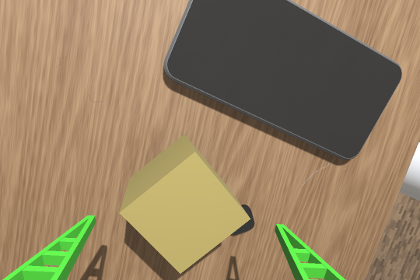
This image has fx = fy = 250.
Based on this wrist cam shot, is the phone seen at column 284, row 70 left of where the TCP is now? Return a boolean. false
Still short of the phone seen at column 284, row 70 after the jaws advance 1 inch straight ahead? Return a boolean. true
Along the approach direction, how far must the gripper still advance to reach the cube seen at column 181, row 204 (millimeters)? 7
